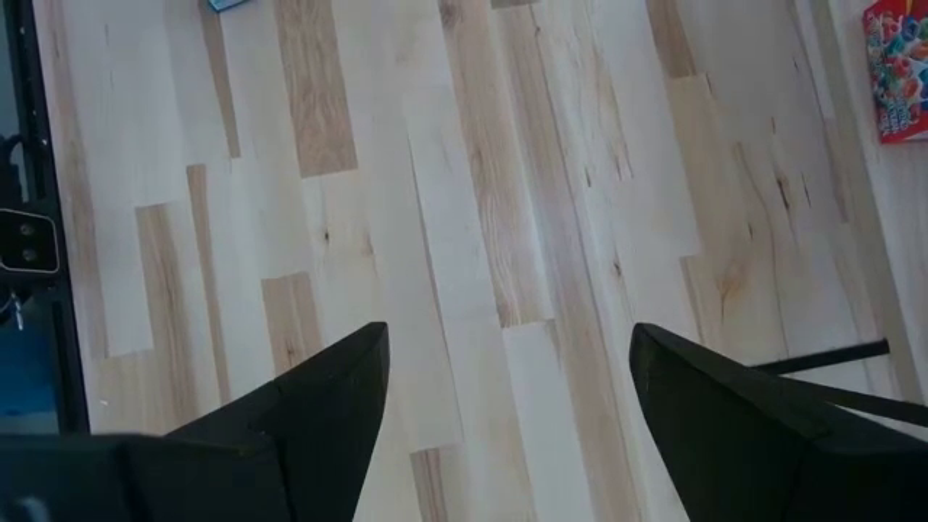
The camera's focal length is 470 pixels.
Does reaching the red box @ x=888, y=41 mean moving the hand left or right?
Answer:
Right.
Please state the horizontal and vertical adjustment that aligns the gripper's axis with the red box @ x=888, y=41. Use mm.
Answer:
Right: 201 mm; up: 79 mm.
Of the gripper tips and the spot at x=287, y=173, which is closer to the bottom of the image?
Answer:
The gripper tips.
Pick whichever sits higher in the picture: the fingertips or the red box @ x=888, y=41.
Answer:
The red box @ x=888, y=41.
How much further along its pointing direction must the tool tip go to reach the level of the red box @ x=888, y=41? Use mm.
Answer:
Approx. 162 mm.
